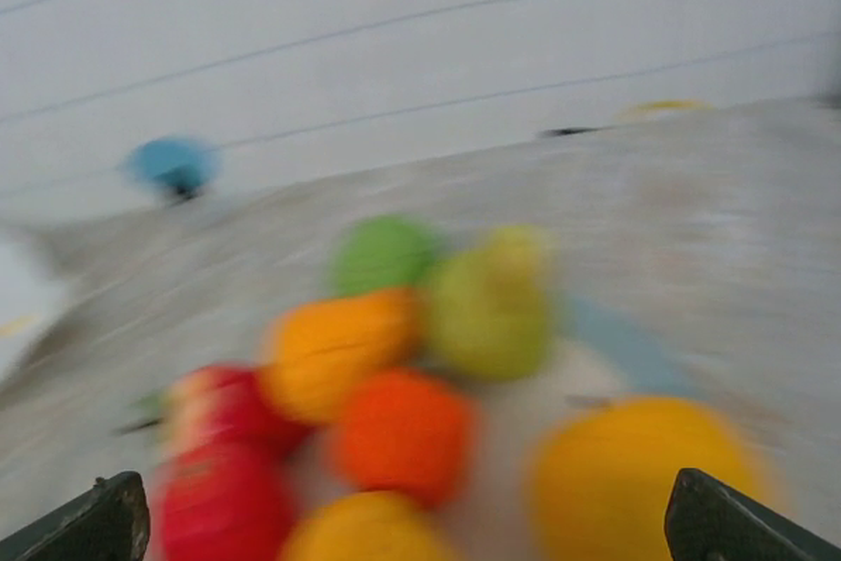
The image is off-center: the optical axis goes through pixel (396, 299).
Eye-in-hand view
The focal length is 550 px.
- Where does the red apple lie, in inches, relative to the point between the gripper's closed fingertips? Use camera axes x right, y down, z forward.
= (-2.7, 2.0, 4.4)
- Give the vector from the gripper fingertips to the green lime in inches, in the camera frame with x right, y down, z forward.
= (-0.3, -2.3, 7.9)
